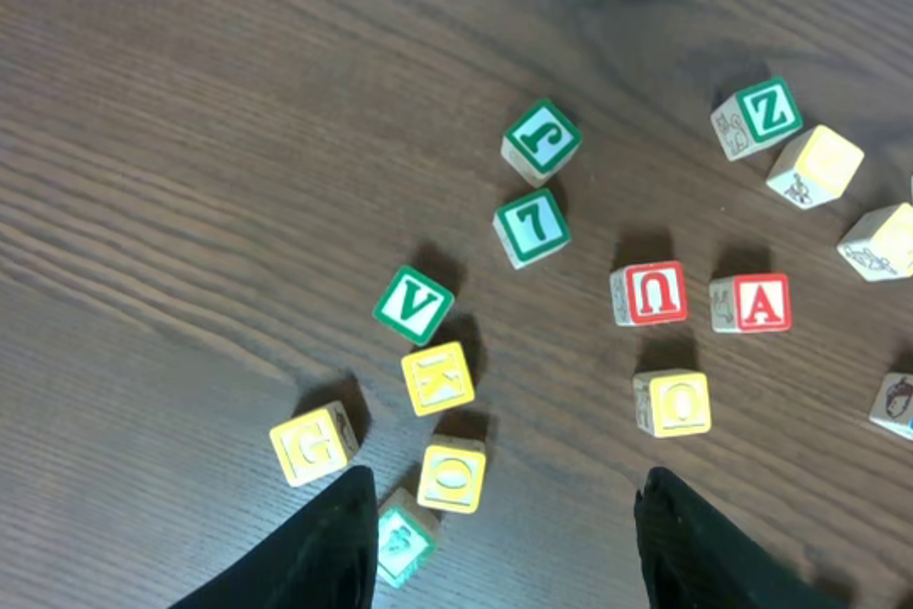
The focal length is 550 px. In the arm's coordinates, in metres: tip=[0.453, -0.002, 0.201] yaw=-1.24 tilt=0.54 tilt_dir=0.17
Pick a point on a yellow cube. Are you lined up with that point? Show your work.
Yellow cube: at (435, 366)
Where the gripper would land: (468, 400)
Offset right in the image ≈ -0.016 m
Offset up in the image ≈ 0.017 m
Image right, in the arm's axes = (cos(yaw), sin(yaw)) = (cos(-1.24), sin(-1.24)) = (0.325, -0.946)
Image up, in the arm's axes = (-sin(yaw), cos(yaw)) = (0.946, 0.325)
Move = offset right × image right + offset up × image up = -0.016 × (0.325, -0.946) + 0.017 × (0.946, 0.325) = (0.011, 0.021) m
Goal = tip + move = (0.453, -0.002) + (0.011, 0.021) = (0.464, 0.019) m
Distance to move = √(0.011² + 0.021²) = 0.024 m
Lined up (within 0.02 m)? 0.024 ≥ 0.02, so no
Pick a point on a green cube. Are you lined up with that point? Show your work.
Green cube: at (416, 301)
Where the gripper would land: (468, 400)
Offset right in the image ≈ -0.025 m
Offset up in the image ≈ 0.049 m
Image right, in the arm's axes = (cos(yaw), sin(yaw)) = (cos(-1.24), sin(-1.24)) = (0.325, -0.946)
Image up, in the arm's axes = (-sin(yaw), cos(yaw)) = (0.946, 0.325)
Move = offset right × image right + offset up × image up = -0.025 × (0.325, -0.946) + 0.049 × (0.946, 0.325) = (0.038, 0.040) m
Goal = tip + move = (0.453, -0.002) + (0.038, 0.040) = (0.491, 0.038) m
Distance to move = √(0.038² + 0.040²) = 0.055 m
Lined up (within 0.02 m)? 0.055 ≥ 0.02, so no
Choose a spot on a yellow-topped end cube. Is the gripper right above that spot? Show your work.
Yellow-topped end cube: at (672, 389)
Where the gripper would land: (468, 400)
Offset right in the image ≈ 0.103 m
Offset up in the image ≈ 0.006 m
Image right, in the arm's axes = (cos(yaw), sin(yaw)) = (cos(-1.24), sin(-1.24)) = (0.325, -0.946)
Image up, in the arm's axes = (-sin(yaw), cos(yaw)) = (0.946, 0.325)
Move = offset right × image right + offset up × image up = 0.103 × (0.325, -0.946) + 0.006 × (0.946, 0.325) = (0.039, -0.095) m
Goal = tip + move = (0.453, -0.002) + (0.039, -0.095) = (0.492, -0.097) m
Distance to move = √(0.039² + (-0.095)²) = 0.103 m
Lined up (within 0.02 m)? 0.103 ≥ 0.02, so no
